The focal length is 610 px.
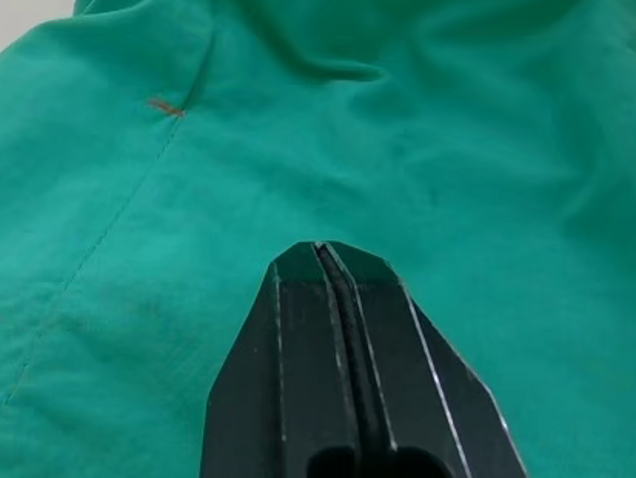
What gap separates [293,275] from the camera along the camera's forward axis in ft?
0.250

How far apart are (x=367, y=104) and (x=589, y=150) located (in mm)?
45

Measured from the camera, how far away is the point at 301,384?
62 millimetres

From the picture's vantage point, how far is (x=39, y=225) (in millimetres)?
98

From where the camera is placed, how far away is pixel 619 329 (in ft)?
0.326

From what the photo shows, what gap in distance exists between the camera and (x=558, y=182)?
121 mm

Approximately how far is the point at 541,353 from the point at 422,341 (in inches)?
1.42

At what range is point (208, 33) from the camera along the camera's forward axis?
0.429 ft

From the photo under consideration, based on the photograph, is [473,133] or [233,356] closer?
[233,356]

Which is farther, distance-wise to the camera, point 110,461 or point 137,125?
point 137,125

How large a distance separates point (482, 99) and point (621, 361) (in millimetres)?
64

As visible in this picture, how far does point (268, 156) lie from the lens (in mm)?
121

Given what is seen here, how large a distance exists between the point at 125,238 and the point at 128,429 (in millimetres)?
34

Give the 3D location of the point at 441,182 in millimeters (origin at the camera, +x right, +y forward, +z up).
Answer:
(24, 123, 11)

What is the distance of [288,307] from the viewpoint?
7.0cm

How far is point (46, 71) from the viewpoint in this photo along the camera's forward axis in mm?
114

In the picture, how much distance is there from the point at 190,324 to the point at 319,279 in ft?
0.086

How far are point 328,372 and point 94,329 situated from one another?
4.3 centimetres

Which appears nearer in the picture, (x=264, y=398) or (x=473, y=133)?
(x=264, y=398)

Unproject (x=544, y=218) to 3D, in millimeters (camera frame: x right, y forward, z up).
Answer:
(42, 117, 4)

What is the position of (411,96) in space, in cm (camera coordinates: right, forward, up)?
(2.1, 13.8, 3.2)
